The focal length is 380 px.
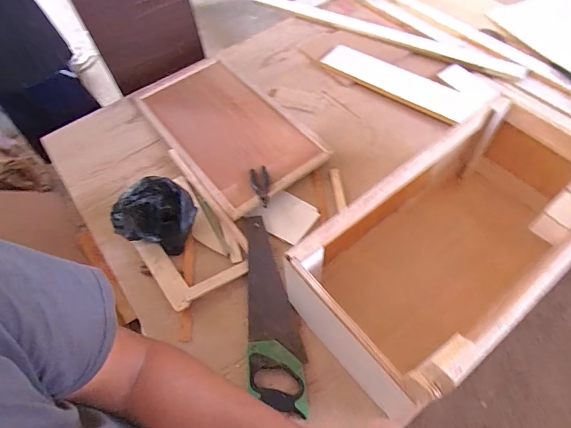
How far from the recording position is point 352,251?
0.795 meters

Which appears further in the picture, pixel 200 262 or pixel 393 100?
pixel 393 100

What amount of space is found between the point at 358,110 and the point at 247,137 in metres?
0.342

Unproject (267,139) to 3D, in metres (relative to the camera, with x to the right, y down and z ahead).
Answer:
(-0.050, -0.205, 1.031)

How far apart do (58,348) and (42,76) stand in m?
1.265

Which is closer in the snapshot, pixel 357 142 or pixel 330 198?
pixel 330 198

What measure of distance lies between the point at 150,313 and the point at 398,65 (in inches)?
40.50

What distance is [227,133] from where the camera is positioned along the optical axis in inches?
42.07

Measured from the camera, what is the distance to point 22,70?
1.225m

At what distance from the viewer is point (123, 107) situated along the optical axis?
45.19 inches

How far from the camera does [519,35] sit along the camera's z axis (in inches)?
51.27

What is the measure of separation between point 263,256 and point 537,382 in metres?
1.146

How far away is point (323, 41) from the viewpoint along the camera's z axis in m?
1.263

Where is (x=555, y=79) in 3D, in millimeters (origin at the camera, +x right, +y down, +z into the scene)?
(767, -384, 1067)

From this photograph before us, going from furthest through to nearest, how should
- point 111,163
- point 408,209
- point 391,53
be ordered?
point 391,53
point 111,163
point 408,209

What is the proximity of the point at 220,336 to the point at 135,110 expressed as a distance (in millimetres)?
735

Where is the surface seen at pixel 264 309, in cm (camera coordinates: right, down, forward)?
(-4.5, 20.2, 79.5)

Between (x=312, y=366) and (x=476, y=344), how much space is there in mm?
383

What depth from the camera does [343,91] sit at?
115.0cm

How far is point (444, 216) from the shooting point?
87.8cm

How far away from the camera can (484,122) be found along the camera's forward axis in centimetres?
78.8

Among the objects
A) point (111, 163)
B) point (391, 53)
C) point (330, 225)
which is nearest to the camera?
point (330, 225)

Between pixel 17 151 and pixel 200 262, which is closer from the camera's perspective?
pixel 200 262
